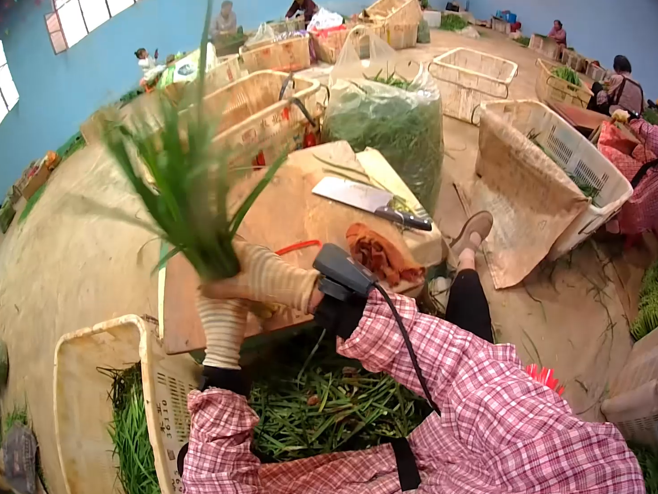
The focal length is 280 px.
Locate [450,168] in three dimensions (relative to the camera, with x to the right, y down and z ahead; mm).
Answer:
(602, -396, 1234)

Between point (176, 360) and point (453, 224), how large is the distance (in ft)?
3.46

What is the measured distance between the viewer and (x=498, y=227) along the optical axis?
3.204 feet

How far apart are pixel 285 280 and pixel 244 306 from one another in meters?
0.08

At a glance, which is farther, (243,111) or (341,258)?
(243,111)

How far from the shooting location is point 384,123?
2.576ft

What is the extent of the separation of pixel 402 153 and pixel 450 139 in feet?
2.70

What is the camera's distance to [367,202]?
60.4 cm

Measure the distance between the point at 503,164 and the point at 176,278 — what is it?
117.1 cm

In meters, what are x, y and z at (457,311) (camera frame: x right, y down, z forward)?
(0.387, 0.193, 0.748)

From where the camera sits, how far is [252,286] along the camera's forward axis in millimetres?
307

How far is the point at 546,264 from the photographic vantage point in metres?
0.86

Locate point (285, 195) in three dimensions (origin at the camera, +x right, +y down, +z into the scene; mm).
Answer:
(-107, -126, 658)

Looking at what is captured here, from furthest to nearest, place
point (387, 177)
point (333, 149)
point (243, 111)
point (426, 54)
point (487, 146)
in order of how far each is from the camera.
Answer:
point (426, 54)
point (243, 111)
point (487, 146)
point (333, 149)
point (387, 177)

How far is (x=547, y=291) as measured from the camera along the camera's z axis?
80.5cm

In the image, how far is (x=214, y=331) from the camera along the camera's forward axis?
0.33 m

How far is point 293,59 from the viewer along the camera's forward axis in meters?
2.32

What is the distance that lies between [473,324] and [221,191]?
2.587 feet

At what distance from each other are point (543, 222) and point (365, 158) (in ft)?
2.29

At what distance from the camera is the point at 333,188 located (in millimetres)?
641

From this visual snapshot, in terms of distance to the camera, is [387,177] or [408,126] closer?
[387,177]

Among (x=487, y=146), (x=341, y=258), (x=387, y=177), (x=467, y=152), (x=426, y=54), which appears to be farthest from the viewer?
(x=426, y=54)

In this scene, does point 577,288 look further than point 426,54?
No
